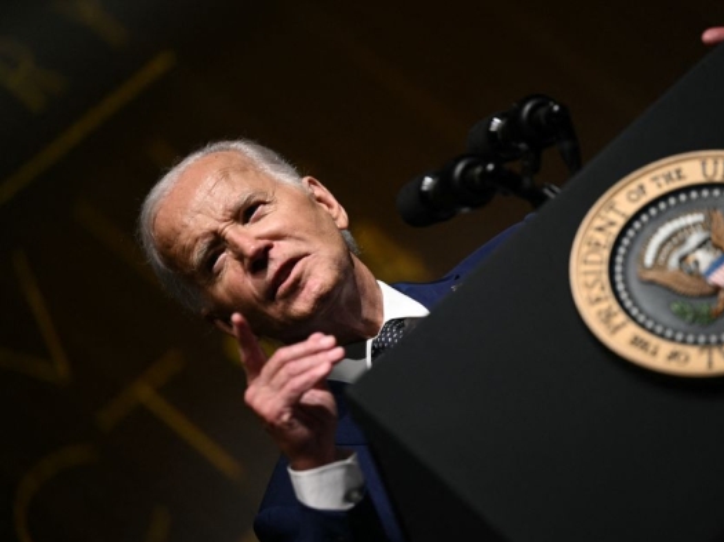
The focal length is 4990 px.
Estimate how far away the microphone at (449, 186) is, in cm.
622.0
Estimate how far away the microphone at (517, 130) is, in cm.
627.7
